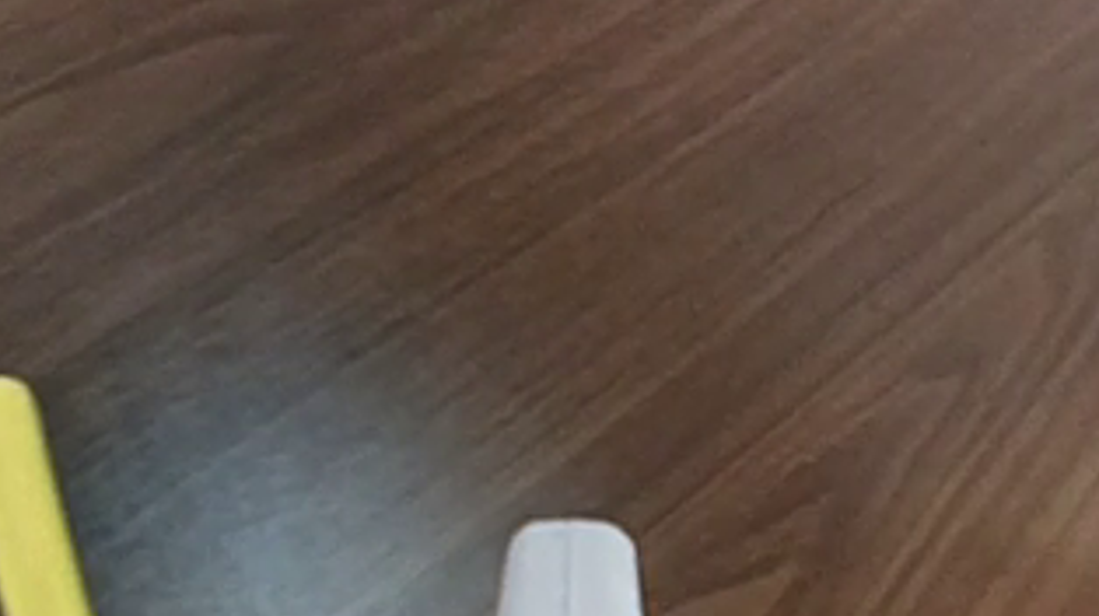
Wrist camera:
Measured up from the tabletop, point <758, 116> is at zero centimetres.
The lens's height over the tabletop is twenty-five centimetres.
